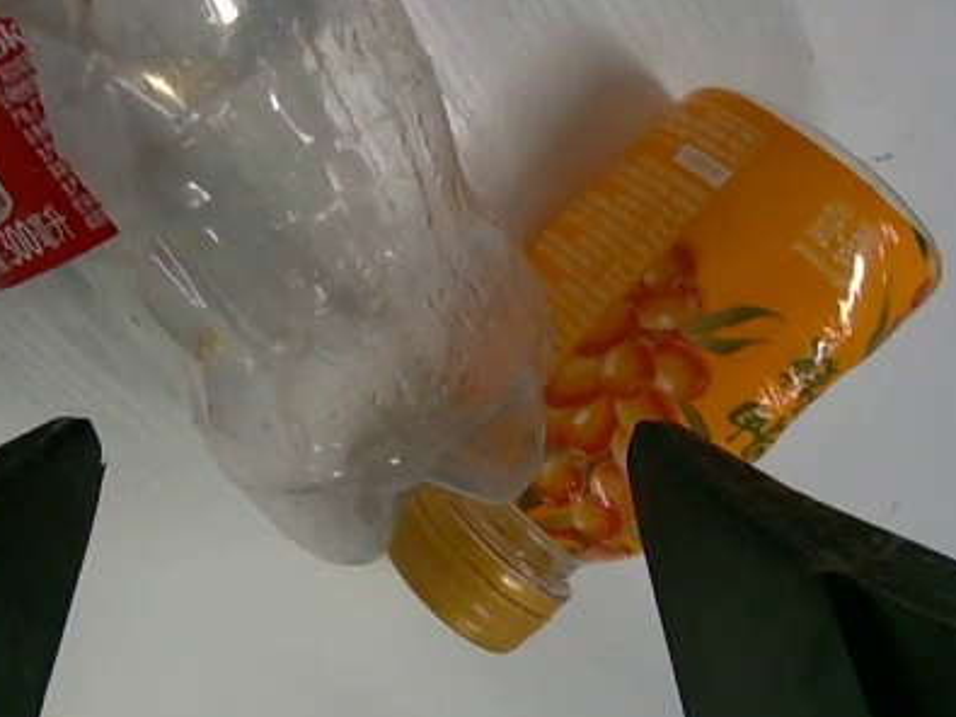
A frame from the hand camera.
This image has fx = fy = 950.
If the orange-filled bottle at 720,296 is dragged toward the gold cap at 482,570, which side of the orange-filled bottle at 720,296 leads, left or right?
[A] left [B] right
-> A
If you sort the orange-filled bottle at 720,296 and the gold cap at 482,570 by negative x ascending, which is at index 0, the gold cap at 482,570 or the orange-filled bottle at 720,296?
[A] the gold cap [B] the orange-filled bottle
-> B
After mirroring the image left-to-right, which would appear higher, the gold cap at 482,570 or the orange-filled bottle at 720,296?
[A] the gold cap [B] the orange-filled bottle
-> B
